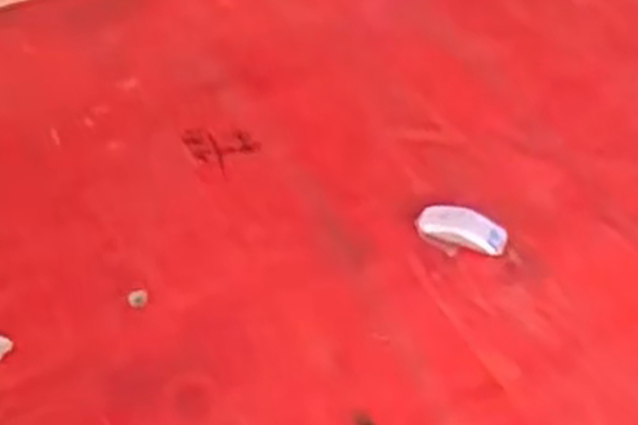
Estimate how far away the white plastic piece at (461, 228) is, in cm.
56.0
